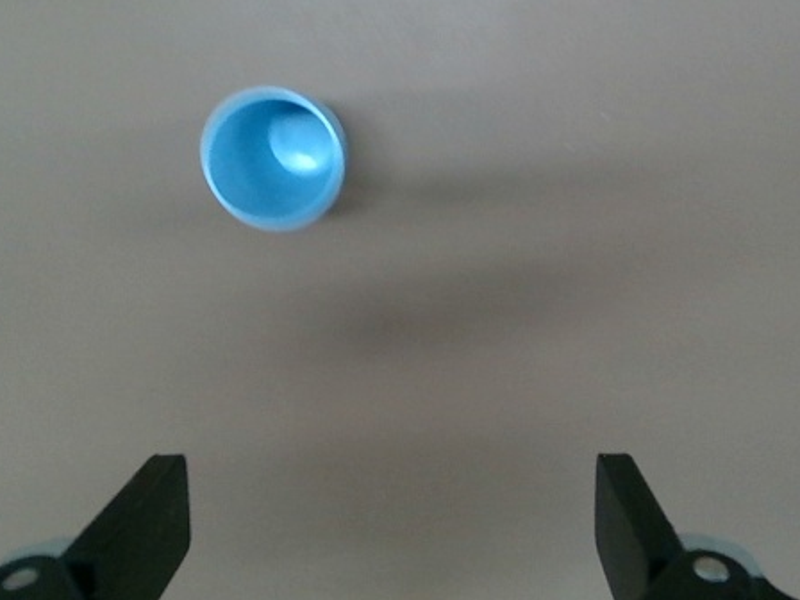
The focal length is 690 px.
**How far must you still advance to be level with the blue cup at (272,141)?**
~0.336m

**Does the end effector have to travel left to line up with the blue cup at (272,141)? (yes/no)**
Yes

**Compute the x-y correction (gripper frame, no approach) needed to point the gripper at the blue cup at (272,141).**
0.108m to the left / 0.080m up

